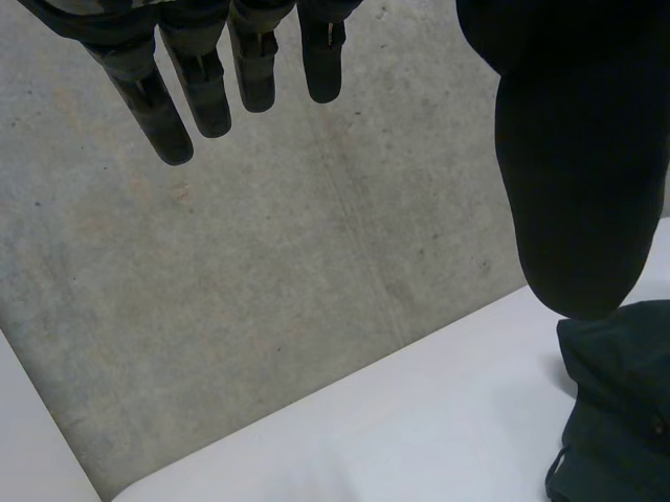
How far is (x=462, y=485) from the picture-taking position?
1.373 feet

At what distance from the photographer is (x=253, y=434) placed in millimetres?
679

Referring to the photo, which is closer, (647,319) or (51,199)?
(647,319)

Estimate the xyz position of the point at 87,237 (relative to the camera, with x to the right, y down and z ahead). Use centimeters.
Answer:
(-38.4, -2.6, 63.1)

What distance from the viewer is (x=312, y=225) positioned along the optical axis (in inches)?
28.03

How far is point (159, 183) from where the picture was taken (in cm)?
64.8

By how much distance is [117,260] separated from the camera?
644 millimetres

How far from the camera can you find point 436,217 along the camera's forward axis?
765 millimetres

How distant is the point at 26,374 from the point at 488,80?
923 mm

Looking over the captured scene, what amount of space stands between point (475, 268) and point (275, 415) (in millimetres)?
461

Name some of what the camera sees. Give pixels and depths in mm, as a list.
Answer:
- shorts (618,409): 386 mm

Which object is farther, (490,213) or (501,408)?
(490,213)

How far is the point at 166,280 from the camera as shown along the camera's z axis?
0.66m

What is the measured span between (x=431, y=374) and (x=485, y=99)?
511 millimetres

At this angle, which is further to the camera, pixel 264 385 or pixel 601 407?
pixel 264 385

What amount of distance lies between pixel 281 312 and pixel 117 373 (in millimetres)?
279

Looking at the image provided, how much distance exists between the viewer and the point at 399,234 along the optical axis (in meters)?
0.75

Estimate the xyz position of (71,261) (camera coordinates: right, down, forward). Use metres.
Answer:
(-0.408, 0.012, 0.629)
